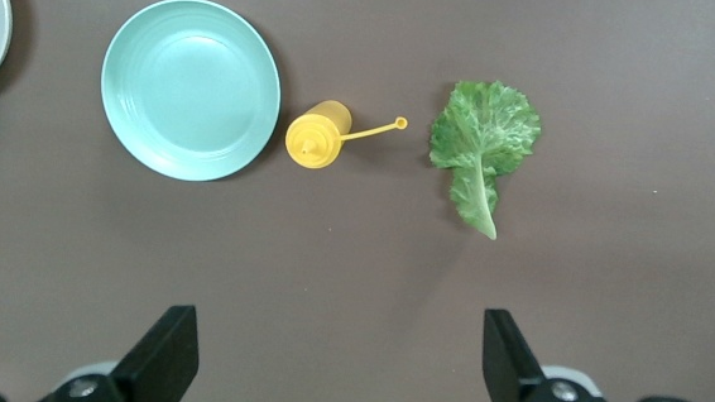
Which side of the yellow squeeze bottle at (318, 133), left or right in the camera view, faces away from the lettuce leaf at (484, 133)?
left
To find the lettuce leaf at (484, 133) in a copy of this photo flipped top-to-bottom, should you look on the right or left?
right
